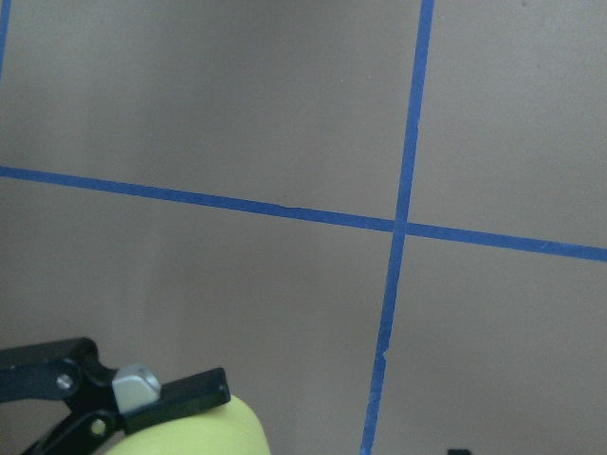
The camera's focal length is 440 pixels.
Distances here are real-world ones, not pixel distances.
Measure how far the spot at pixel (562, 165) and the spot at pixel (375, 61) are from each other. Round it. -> Roughly 17 centimeters.
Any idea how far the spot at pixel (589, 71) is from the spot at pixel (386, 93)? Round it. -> About 15 centimeters.
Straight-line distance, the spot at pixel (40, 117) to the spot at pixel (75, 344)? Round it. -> It comes to 33 centimeters.
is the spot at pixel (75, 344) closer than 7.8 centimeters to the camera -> No
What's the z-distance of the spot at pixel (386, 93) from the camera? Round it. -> Roughly 36 centimeters.
